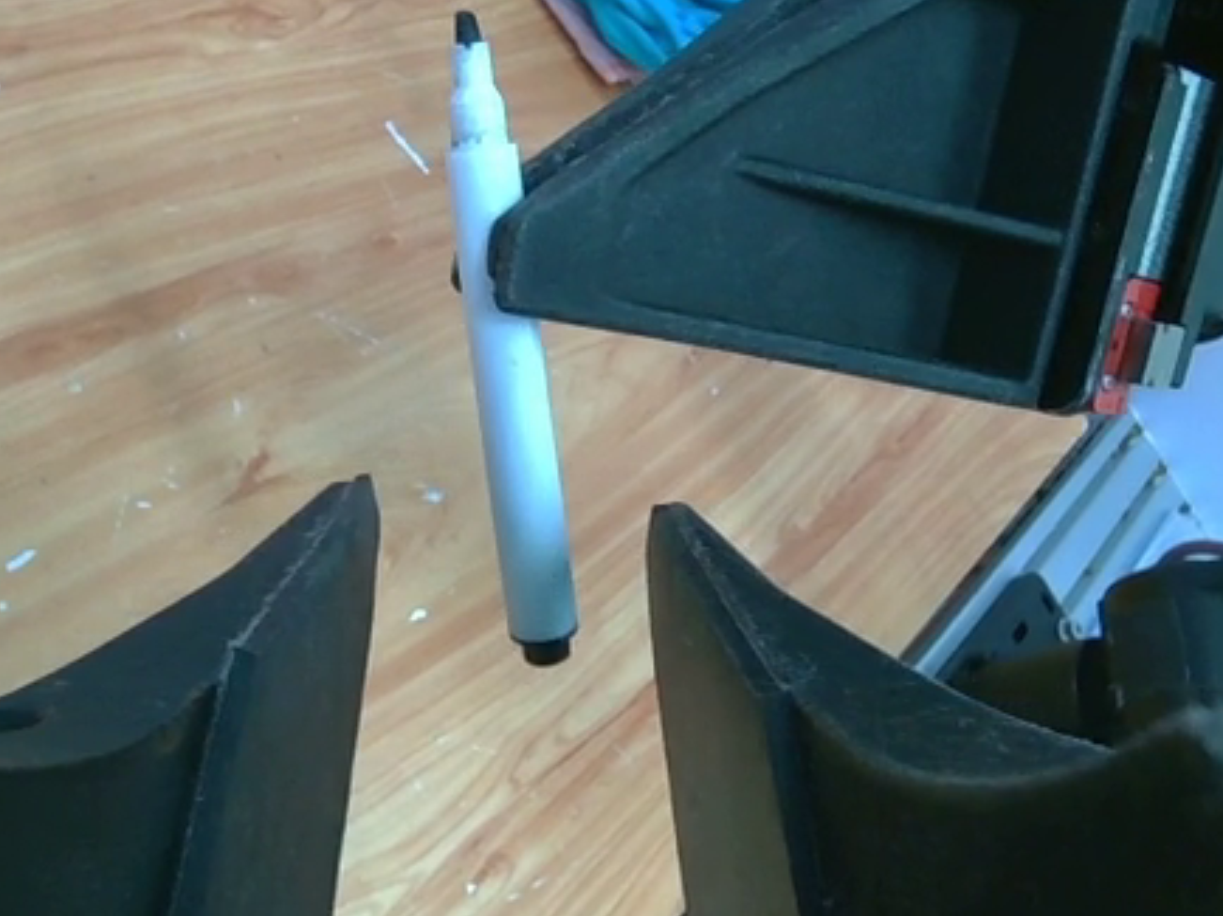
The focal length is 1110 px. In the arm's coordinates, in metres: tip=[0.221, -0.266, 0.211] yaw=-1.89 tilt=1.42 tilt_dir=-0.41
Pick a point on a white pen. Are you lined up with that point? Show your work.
White pen: at (525, 480)
Where the gripper would land if lowered vertically: (507, 516)
Offset right in the picture ≈ -0.003 m
Offset up in the picture ≈ 0.001 m
Picture right, in the arm's axes = (cos(yaw), sin(yaw)) = (cos(-1.89), sin(-1.89)) = (-0.314, -0.949)
Picture up, in the arm's axes = (-sin(yaw), cos(yaw)) = (0.949, -0.314)
Move = offset right × picture right + offset up × picture up = -0.003 × (-0.314, -0.949) + 0.001 × (0.949, -0.314) = (0.002, 0.003) m
Target = tip + move = (0.221, -0.266) + (0.002, 0.003) = (0.223, -0.263) m
Distance to move = √(0.002² + 0.003²) = 0.004 m
Lined up (within 0.02 m)? 0.004 < 0.02, so yes
